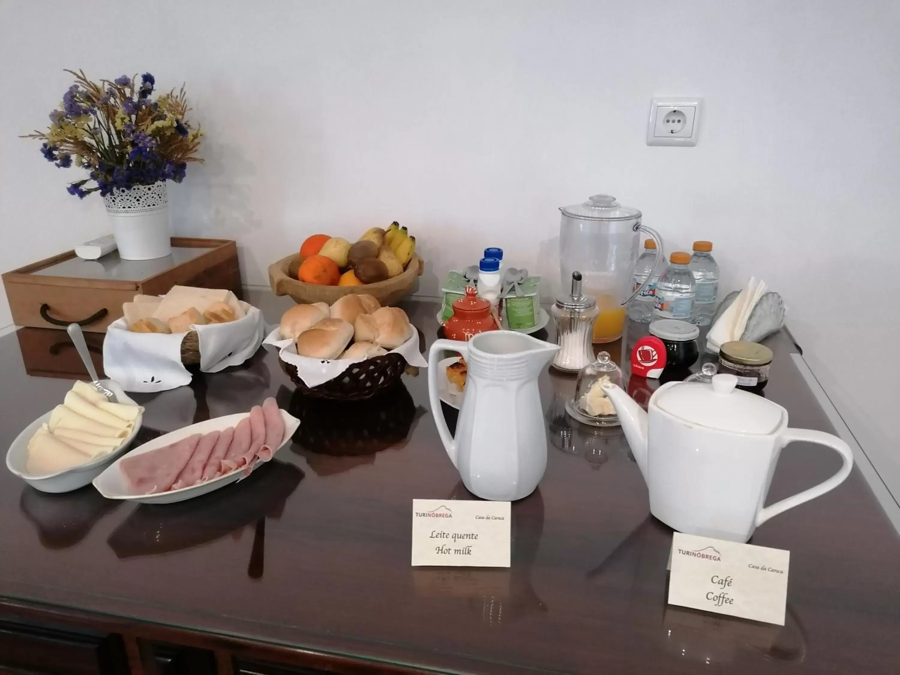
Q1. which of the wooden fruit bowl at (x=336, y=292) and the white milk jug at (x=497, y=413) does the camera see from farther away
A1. Looks like the wooden fruit bowl.

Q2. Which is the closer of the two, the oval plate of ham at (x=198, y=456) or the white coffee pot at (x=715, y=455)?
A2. The white coffee pot.

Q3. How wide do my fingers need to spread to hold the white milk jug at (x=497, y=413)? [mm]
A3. Just about 120 millimeters.

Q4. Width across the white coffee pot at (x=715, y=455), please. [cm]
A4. That'd be about 23.0 centimeters.

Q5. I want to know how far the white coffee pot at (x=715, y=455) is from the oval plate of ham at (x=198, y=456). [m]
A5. My estimate is 0.586 meters.

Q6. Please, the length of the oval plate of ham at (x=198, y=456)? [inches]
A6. Looks like 9.8 inches.

